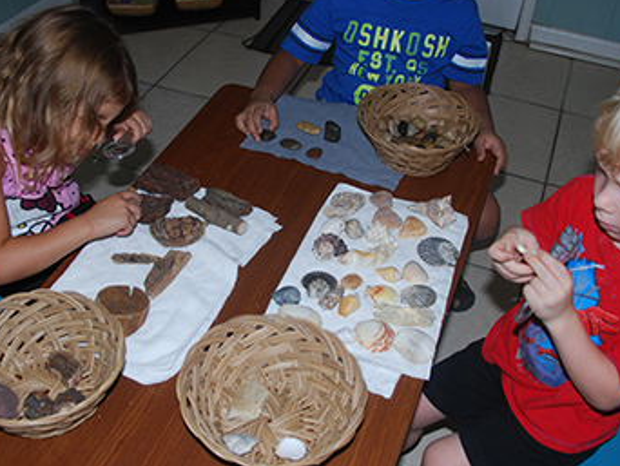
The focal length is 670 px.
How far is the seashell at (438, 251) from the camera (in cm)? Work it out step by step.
Opposite edges: (417, 251), (458, 251)
Actual size ~ 7.3 cm
Size in pixels = 458 - 417 = 41 px
Distance = focal length * actual size / size in pixels = 670 * 7.3 / 41 = 119.3 cm
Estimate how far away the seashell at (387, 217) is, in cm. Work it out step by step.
Opposite edges: (375, 212), (402, 225)
Actual size ~ 5.4 cm
Size in pixels = sqrt((402 - 375)**2 + (225 - 212)**2) = 30 px
Distance = focal length * actual size / size in pixels = 670 * 5.4 / 30 = 120.6 cm
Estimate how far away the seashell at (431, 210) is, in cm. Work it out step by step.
Opposite edges: (410, 209), (453, 209)
Actual size ~ 8.0 cm
Size in pixels = 453 - 410 = 43 px
Distance = focal length * actual size / size in pixels = 670 * 8.0 / 43 = 124.7 cm
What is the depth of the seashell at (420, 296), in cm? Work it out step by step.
Opposite edges: (399, 296), (437, 296)
Actual size ~ 6.1 cm
Size in pixels = 437 - 399 = 38 px
Distance = focal length * actual size / size in pixels = 670 * 6.1 / 38 = 107.6 cm
